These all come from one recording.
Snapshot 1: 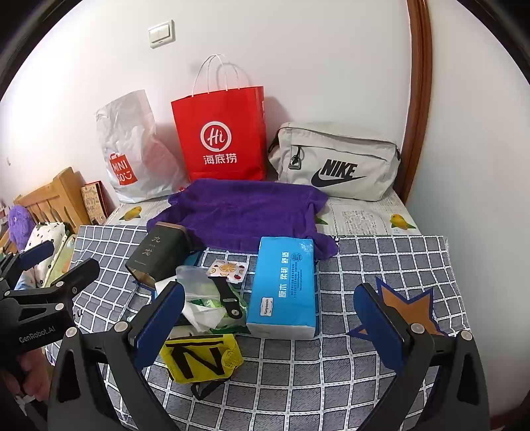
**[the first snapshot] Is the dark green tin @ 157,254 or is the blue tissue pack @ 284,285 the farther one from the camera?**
The dark green tin.

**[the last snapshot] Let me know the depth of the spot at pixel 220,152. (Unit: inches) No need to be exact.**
Roughly 20 inches.

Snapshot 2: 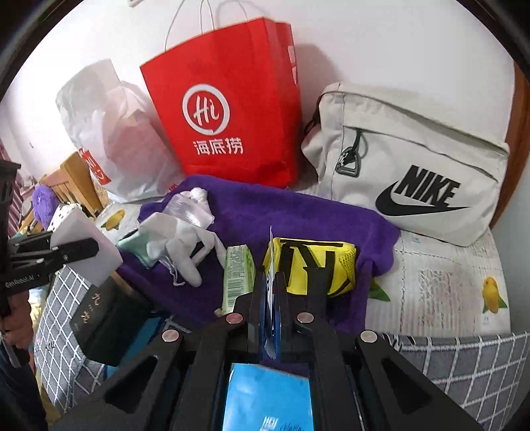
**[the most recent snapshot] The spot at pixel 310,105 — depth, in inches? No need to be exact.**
Roughly 13 inches.

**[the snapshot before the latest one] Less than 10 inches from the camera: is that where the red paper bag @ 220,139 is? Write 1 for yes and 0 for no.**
0

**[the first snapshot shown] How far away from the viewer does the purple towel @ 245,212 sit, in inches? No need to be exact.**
Roughly 19 inches.

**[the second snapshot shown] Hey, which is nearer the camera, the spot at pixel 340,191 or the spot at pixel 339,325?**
The spot at pixel 339,325.

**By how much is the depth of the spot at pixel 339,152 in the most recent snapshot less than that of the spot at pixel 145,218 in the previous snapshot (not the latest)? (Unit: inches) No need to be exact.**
9 inches.

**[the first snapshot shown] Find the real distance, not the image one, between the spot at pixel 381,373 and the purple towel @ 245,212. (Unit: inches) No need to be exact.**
Roughly 16 inches.

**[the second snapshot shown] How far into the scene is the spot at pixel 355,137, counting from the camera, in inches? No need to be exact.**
Roughly 9 inches.

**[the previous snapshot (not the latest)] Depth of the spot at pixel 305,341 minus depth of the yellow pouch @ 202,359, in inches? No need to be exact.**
Roughly 2 inches.

